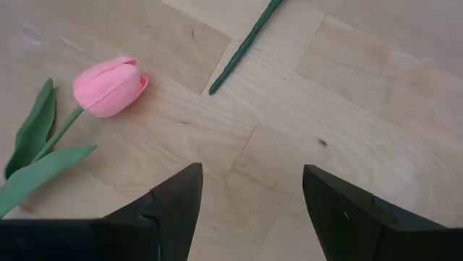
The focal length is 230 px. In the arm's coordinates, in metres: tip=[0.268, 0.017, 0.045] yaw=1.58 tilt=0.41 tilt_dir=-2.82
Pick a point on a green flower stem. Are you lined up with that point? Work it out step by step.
Green flower stem: at (77, 111)
Where the gripper would land: (258, 160)
Offset right in the image ≈ -0.124 m
Offset up in the image ≈ 0.034 m
Image right, in the arm's axes = (cos(yaw), sin(yaw)) = (cos(1.58), sin(1.58)) = (-0.009, 1.000)
Image up, in the arm's axes = (-sin(yaw), cos(yaw)) = (-1.000, -0.009)
Move = offset right · image right + offset up · image up = -0.124 · (-0.009, 1.000) + 0.034 · (-1.000, -0.009) = (-0.033, -0.124) m
Target = tip + move = (0.268, 0.017) + (-0.033, -0.124) = (0.235, -0.107) m
Length of the move = √((-0.033)² + (-0.124)²) = 0.128 m
Lined up (within 0.02 m)? 0.128 ≥ 0.02, so no
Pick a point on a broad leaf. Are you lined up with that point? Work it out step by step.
Broad leaf: at (32, 133)
Where the gripper would land: (258, 160)
Offset right in the image ≈ -0.163 m
Offset up in the image ≈ 0.019 m
Image right, in the arm's axes = (cos(yaw), sin(yaw)) = (cos(1.58), sin(1.58)) = (-0.009, 1.000)
Image up, in the arm's axes = (-sin(yaw), cos(yaw)) = (-1.000, -0.009)
Move = offset right · image right + offset up · image up = -0.163 · (-0.009, 1.000) + 0.019 · (-1.000, -0.009) = (-0.018, -0.163) m
Target = tip + move = (0.268, 0.017) + (-0.018, -0.163) = (0.250, -0.146) m
Length of the move = √((-0.018)² + (-0.163)²) = 0.164 m
Lined up (within 0.02 m)? 0.164 ≥ 0.02, so no
